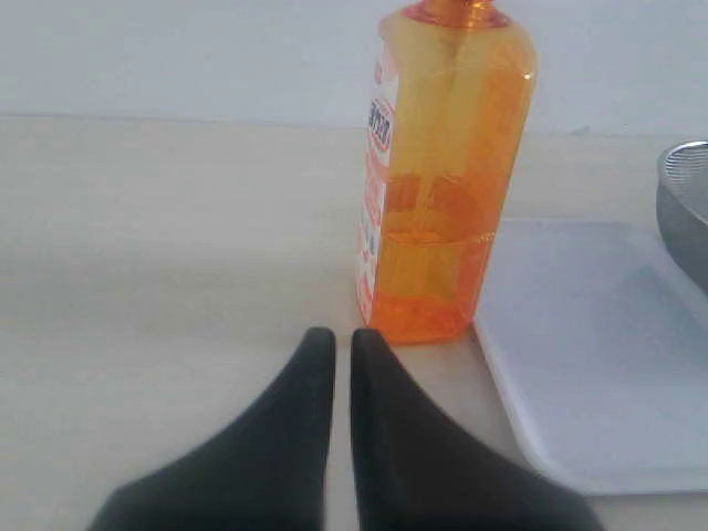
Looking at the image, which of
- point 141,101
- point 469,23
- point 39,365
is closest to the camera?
point 469,23

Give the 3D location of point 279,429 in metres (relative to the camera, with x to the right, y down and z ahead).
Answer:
(-0.010, 0.026, 0.074)

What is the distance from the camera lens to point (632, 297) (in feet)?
1.396

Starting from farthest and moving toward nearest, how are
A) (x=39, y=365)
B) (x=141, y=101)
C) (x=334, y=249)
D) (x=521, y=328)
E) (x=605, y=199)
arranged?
(x=141, y=101)
(x=605, y=199)
(x=334, y=249)
(x=521, y=328)
(x=39, y=365)

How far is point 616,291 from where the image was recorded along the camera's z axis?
43.0cm

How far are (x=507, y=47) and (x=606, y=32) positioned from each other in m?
0.434

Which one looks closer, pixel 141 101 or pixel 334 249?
pixel 334 249

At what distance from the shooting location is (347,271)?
436mm

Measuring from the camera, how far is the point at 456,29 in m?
0.275

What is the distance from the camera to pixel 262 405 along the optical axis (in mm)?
82

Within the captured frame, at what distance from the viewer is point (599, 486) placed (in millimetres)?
293

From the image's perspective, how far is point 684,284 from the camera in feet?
1.435

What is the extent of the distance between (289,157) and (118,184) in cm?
17.5

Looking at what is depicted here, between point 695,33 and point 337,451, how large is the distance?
63.1 centimetres

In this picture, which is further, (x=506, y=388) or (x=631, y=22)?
(x=631, y=22)

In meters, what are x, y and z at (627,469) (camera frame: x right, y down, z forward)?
(0.151, 0.126, 0.302)

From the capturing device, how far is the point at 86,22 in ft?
1.942

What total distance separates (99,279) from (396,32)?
283 millimetres

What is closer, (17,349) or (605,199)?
(17,349)

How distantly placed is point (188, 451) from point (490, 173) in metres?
0.225

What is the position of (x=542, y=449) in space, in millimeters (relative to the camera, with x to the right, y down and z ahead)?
(107, 117, 308)

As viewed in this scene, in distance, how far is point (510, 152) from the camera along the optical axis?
0.988 feet

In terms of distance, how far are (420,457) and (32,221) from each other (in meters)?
0.490
